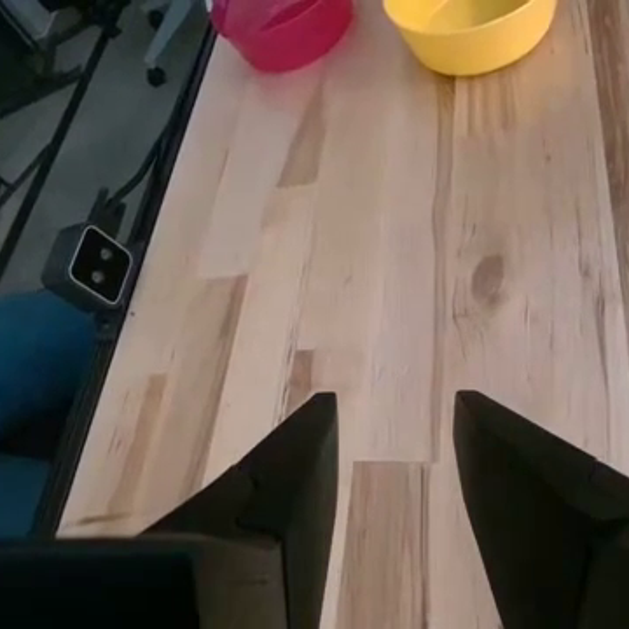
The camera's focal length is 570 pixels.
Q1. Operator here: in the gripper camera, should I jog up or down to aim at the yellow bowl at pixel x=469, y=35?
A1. up

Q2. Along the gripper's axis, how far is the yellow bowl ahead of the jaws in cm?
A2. 30.9 cm

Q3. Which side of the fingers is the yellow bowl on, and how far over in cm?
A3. right by 6.5 cm

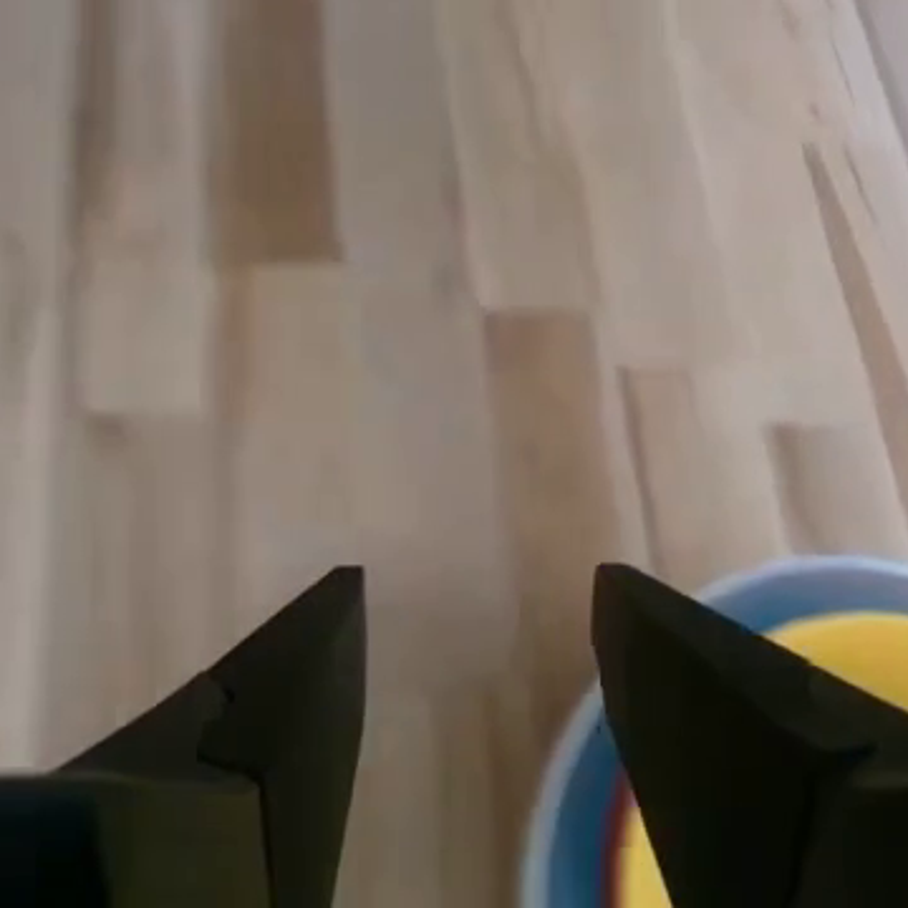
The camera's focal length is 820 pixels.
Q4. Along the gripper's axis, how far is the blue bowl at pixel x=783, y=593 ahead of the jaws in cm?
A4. 7.2 cm

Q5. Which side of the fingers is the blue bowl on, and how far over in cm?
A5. right by 7.5 cm

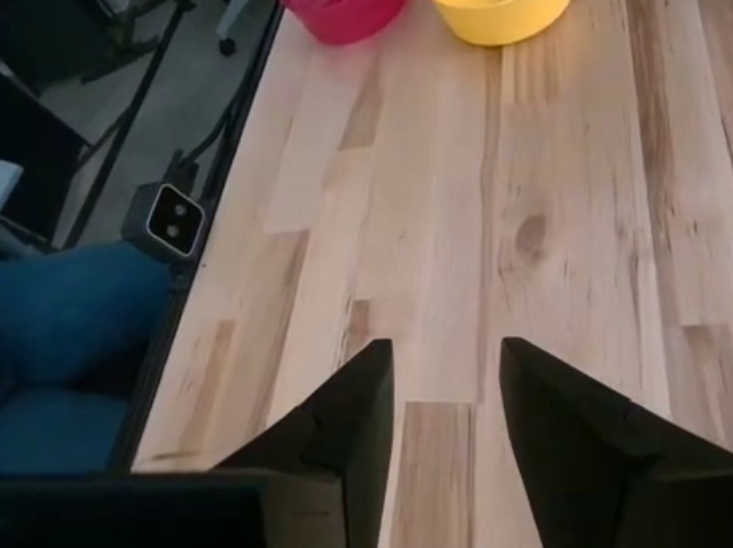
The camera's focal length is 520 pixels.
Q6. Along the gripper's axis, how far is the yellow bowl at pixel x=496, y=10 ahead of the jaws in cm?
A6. 31.1 cm

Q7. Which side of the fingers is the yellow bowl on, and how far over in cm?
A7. right by 5.3 cm

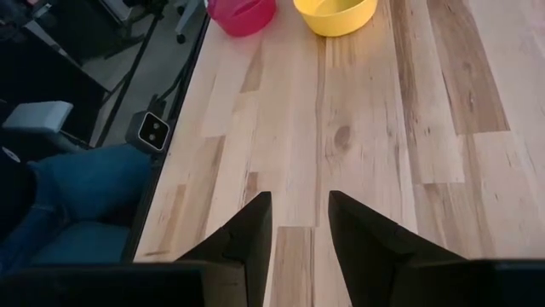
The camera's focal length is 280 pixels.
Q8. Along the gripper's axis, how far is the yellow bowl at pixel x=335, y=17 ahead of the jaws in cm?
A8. 30.7 cm

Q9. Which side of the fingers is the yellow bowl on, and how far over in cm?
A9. right by 6.5 cm

